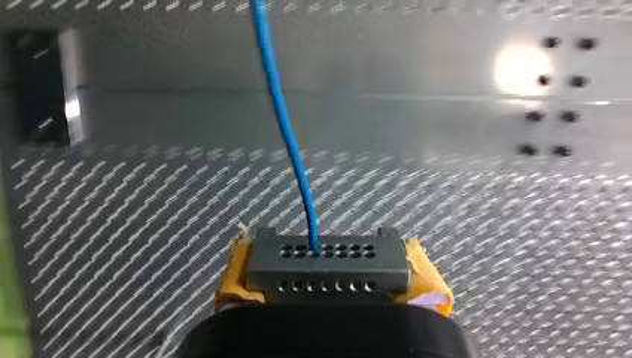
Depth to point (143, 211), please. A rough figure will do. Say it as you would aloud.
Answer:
forty-four centimetres
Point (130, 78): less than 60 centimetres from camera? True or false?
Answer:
true
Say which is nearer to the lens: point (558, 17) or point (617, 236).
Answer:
point (558, 17)
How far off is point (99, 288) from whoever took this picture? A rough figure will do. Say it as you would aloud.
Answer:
forty-seven centimetres
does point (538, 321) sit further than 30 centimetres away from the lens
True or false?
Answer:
true
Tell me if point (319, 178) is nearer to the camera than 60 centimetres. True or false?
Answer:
true
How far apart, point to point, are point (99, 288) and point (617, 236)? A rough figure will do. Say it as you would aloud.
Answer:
fifty-two centimetres
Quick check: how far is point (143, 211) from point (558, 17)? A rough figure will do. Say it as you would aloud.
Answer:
forty-one centimetres
